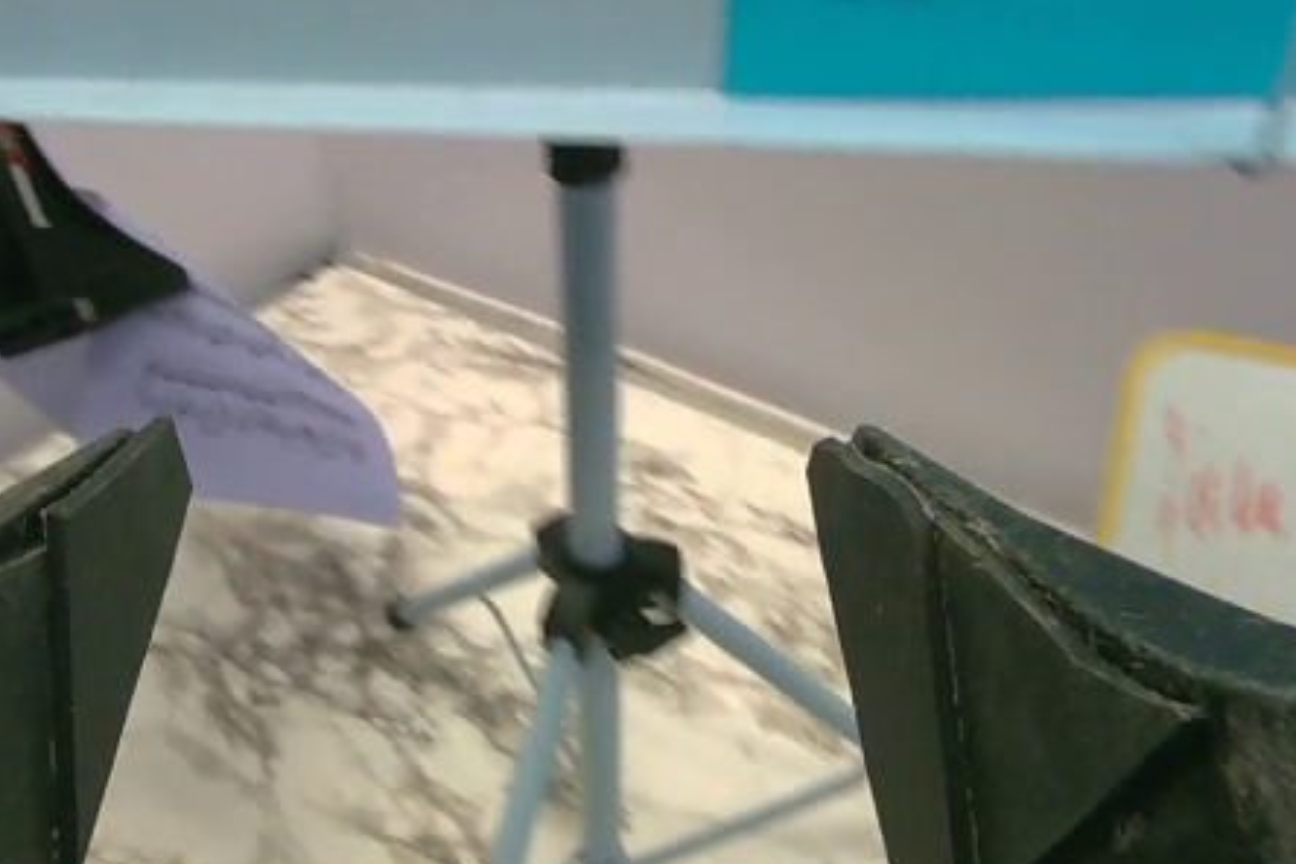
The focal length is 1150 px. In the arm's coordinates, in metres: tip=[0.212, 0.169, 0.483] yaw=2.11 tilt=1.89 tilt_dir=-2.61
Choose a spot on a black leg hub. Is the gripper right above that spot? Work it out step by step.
Black leg hub: pixel (617, 605)
Spot straight below the gripper: below the image
Offset right in the image: about 0.024 m
Offset up in the image: about 0.184 m
Image right, in the arm's axes = (cos(yaw), sin(yaw)) = (cos(2.11), sin(2.11)) = (-0.513, 0.858)
Image up, in the arm's axes = (-sin(yaw), cos(yaw)) = (-0.858, -0.513)
Move = offset right * image right + offset up * image up = 0.024 * (-0.513, 0.858) + 0.184 * (-0.858, -0.513) = (-0.170, -0.074) m
New position = tip + move = (0.212, 0.169) + (-0.170, -0.074) = (0.042, 0.095) m
Distance to move = sqrt((-0.170)^2 + (-0.074)^2) = 0.185 m
Lined up (within 0.02 m)? 0.185 >= 0.02, so no
